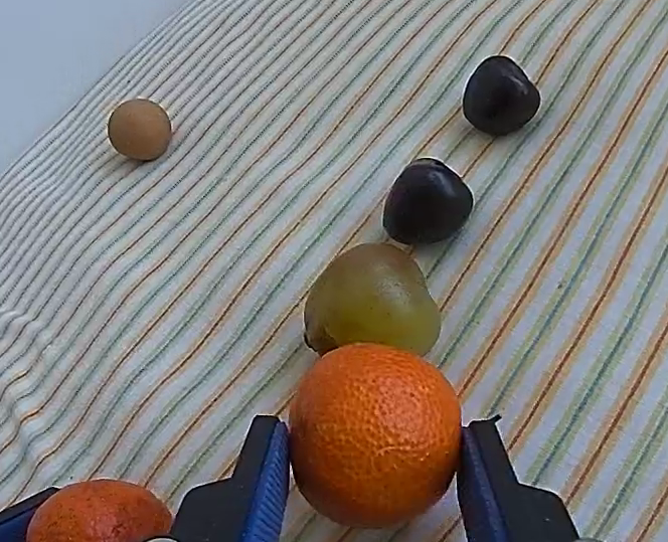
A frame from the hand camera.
the dark purple plum at (427,199) further from lens than the green-yellow rounded fruit at (373,302)
Write 1 for yes and 0 for no.
1

the small tan round fruit at (139,129) further from lens than the surface at (665,82)
Write 1 for yes and 0 for no.
1

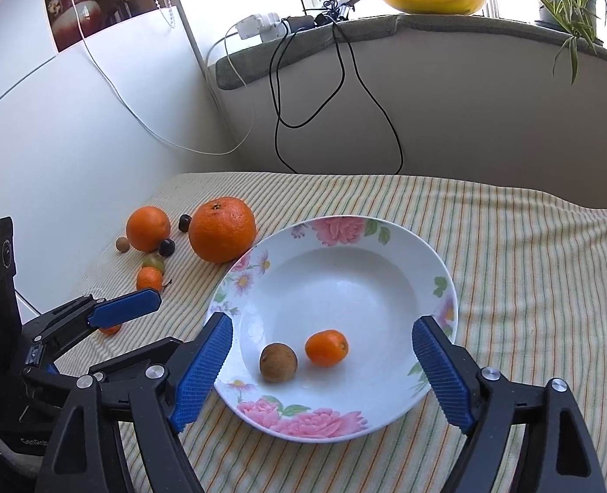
the surface at (412,56) further from lens than the small orange kumquat at (326,348)
Write 1 for yes and 0 for no.
1

the surface at (288,208) further from lens than the floral plate at (423,249)
Write 1 for yes and 0 for no.
1

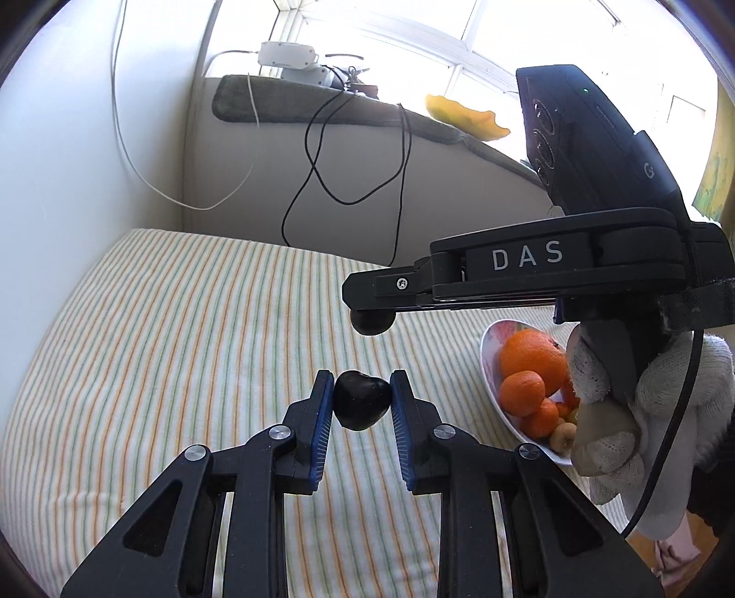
the surface at (444,462) further from lens than the striped cloth at (184,344)
Write 1 for yes and 0 for no.
0

the surface at (299,240) further from lens than the surface at (229,121)
Write 1 for yes and 0 for no.
1

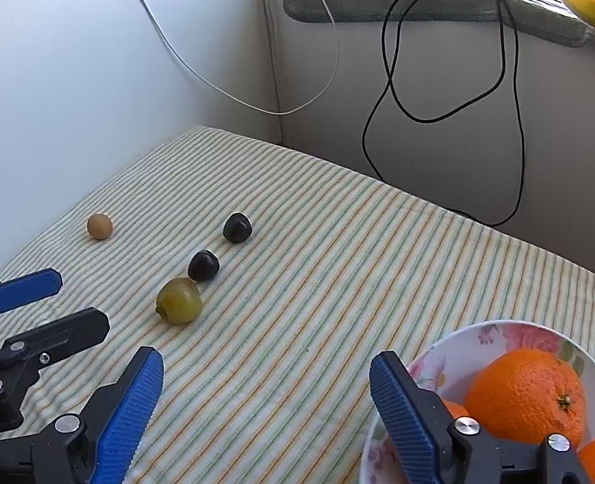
the flowered bowl at (516,336) further from lens than the green fruit at (179,301)
Write 1 for yes and 0 for no.
0

the surface at (324,99) further from lens than the surface at (269,389)
Write 1 for yes and 0 for no.
1

